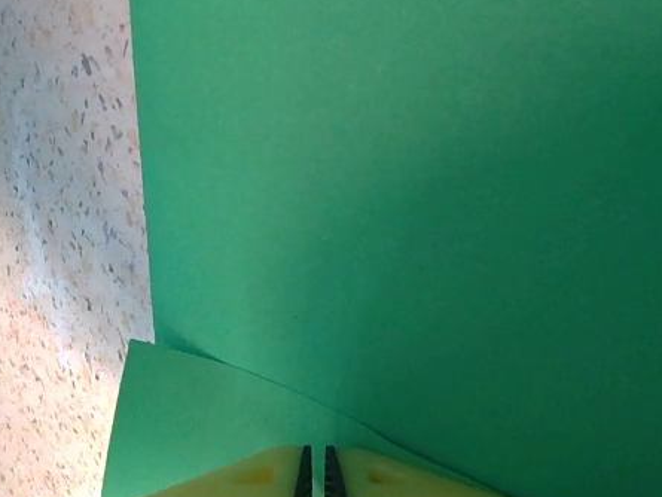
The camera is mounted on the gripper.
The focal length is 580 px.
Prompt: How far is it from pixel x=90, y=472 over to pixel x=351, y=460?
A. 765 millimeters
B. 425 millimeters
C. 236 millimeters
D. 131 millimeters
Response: D. 131 millimeters

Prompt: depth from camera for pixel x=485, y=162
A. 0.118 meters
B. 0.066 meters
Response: B. 0.066 meters

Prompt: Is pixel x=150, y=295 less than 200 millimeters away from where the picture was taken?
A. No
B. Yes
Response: B. Yes

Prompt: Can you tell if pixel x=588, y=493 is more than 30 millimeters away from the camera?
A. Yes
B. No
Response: A. Yes

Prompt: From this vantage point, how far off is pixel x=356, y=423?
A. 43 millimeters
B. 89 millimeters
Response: B. 89 millimeters

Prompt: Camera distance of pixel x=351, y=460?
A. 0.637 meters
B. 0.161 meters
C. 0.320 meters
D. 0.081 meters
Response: D. 0.081 meters

